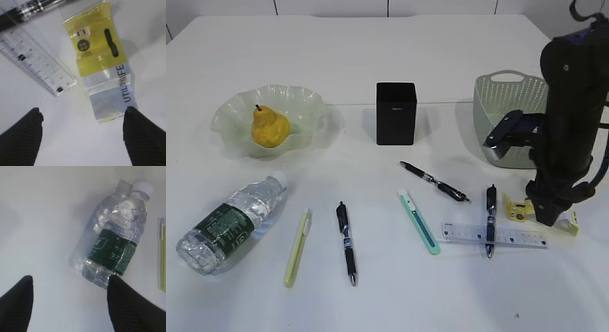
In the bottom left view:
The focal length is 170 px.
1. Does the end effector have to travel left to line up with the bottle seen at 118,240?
no
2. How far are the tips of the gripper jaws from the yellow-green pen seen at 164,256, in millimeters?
253 mm
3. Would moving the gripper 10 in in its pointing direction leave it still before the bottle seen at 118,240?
no
